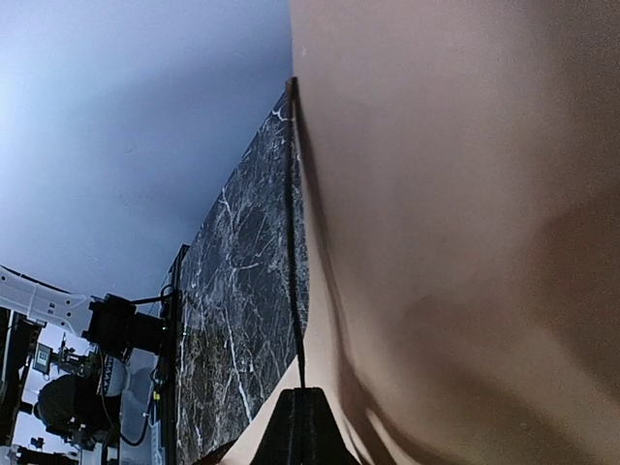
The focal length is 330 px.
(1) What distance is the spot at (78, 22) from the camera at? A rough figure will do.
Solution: 38 cm
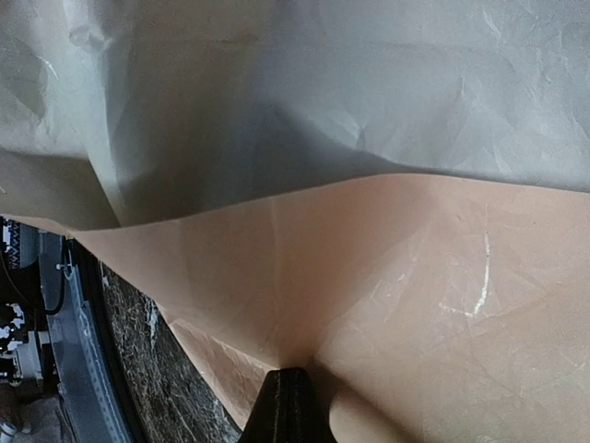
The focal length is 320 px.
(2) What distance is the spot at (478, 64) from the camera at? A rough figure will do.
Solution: 6 cm
